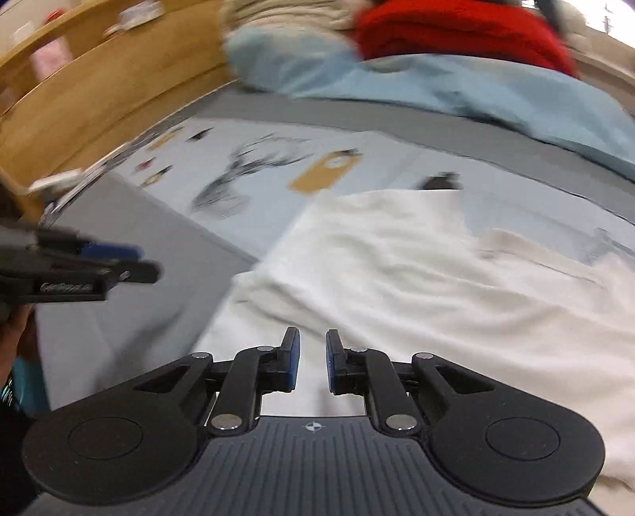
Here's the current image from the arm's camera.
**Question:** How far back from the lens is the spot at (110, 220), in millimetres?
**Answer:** 514 mm

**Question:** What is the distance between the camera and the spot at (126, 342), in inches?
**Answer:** 11.5 in

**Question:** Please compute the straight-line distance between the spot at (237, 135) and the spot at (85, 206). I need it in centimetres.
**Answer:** 46.5 cm

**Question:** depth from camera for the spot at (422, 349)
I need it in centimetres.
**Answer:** 22.1 cm

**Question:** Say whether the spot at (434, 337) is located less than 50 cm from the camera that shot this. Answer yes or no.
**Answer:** yes

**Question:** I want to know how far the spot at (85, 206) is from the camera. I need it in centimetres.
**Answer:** 62.2 cm

